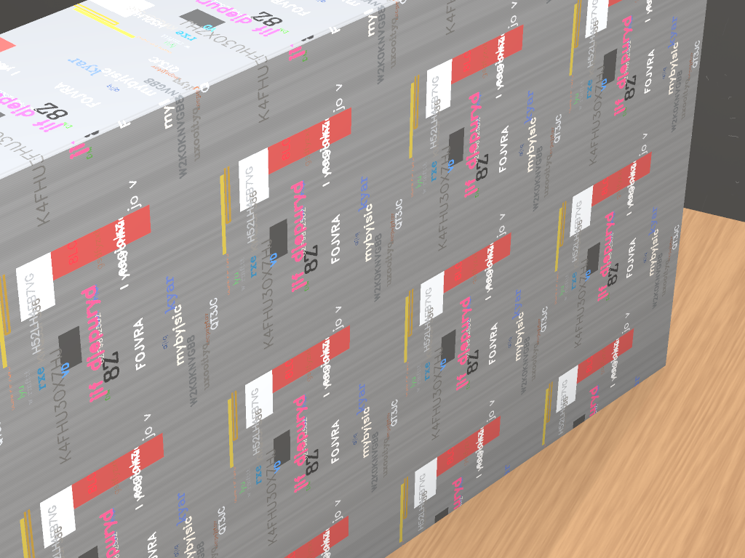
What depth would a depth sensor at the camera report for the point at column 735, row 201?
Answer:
approximately 1069 millimeters
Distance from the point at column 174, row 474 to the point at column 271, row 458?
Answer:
approximately 38 millimeters
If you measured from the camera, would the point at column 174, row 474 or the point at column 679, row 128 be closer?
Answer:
the point at column 174, row 474
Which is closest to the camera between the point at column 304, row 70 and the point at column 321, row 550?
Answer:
the point at column 304, row 70
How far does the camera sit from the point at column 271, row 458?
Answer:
approximately 553 millimeters
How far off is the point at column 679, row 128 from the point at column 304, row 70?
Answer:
approximately 186 millimeters
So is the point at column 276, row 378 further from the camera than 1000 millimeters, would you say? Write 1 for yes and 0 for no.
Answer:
0
